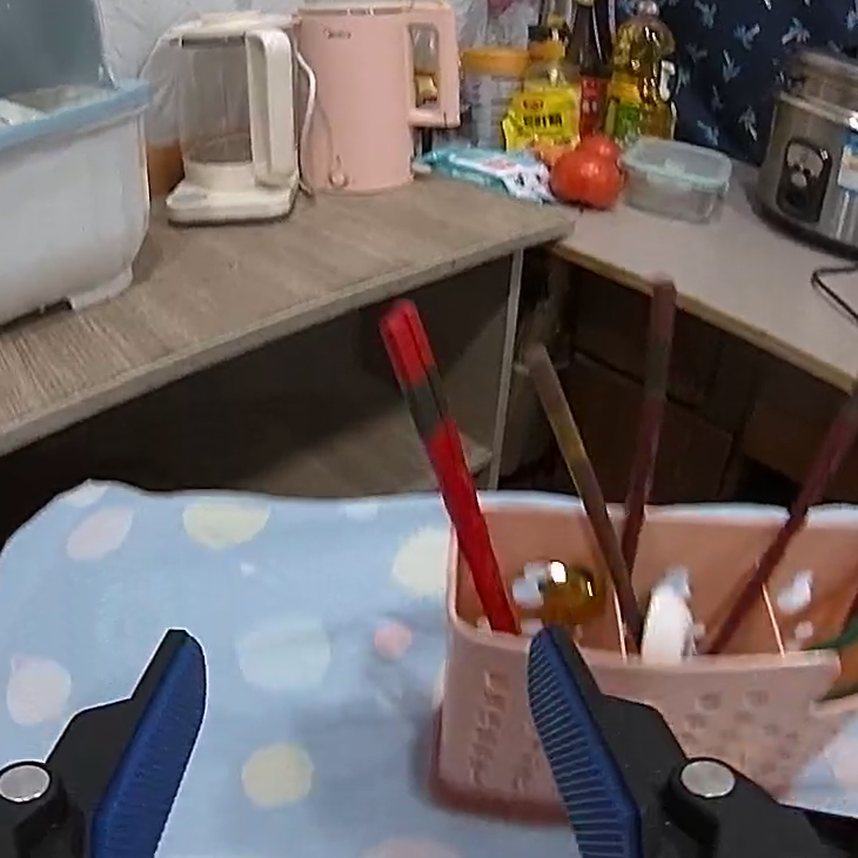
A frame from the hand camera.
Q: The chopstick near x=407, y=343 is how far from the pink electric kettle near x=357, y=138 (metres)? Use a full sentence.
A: The distance separating the pink electric kettle near x=357, y=138 and the chopstick near x=407, y=343 is roughly 0.661 metres.
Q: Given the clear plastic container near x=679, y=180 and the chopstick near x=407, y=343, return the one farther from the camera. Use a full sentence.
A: Measured from the camera, the farther of the clear plastic container near x=679, y=180 and the chopstick near x=407, y=343 is the clear plastic container.
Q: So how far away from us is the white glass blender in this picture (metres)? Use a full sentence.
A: The white glass blender is at a depth of 0.761 metres.
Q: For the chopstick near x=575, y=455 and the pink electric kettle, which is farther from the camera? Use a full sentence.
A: For the chopstick near x=575, y=455 versus the pink electric kettle, the deeper object is the pink electric kettle.
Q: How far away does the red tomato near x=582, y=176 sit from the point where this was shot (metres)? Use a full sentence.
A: The distance from the camera to the red tomato near x=582, y=176 is 0.854 metres.
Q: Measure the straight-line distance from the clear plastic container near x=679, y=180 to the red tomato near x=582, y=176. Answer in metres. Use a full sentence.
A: The real-world distance between the clear plastic container near x=679, y=180 and the red tomato near x=582, y=176 is approximately 0.129 metres.
